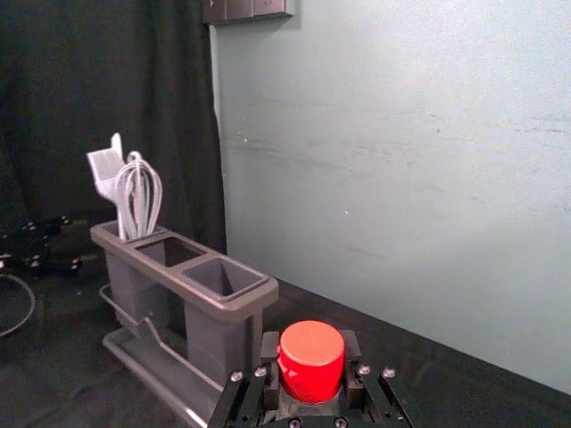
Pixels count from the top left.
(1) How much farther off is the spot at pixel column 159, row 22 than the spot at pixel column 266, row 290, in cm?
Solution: 57.0 centimeters
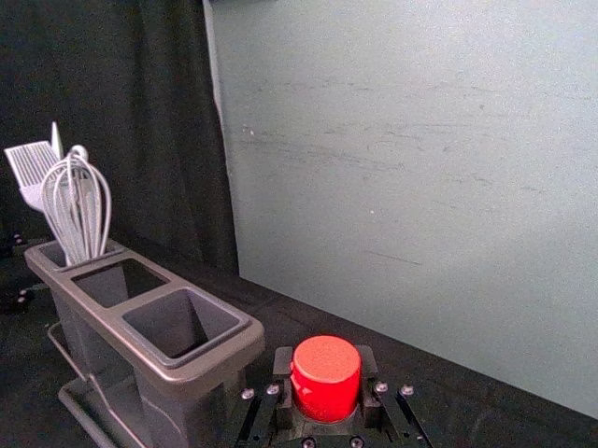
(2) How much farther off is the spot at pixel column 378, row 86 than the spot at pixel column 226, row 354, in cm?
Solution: 47.2 centimeters
